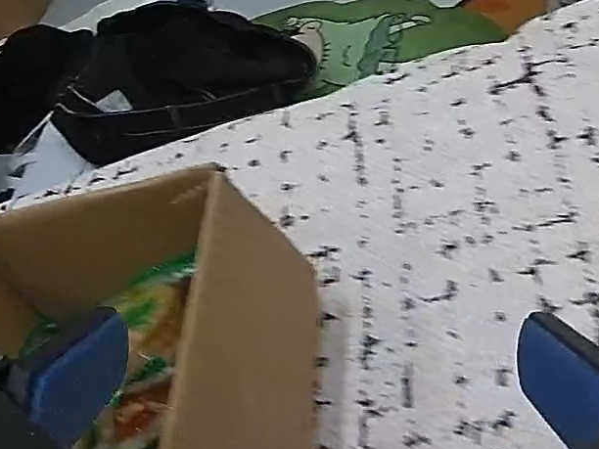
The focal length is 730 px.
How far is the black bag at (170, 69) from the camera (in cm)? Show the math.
Physical size ≈ 37.4 cm
Opposite edges: (55, 108), (280, 33)
Apparent size = sqrt((280 - 55)^2 + (108 - 33)^2) = 237 px
Depth = focal length * physical size / apparent size = 730 * 37.4 / 237 = 115.2 cm
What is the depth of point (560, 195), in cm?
32.1
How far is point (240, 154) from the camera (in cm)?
42.2
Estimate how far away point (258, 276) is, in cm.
26.7
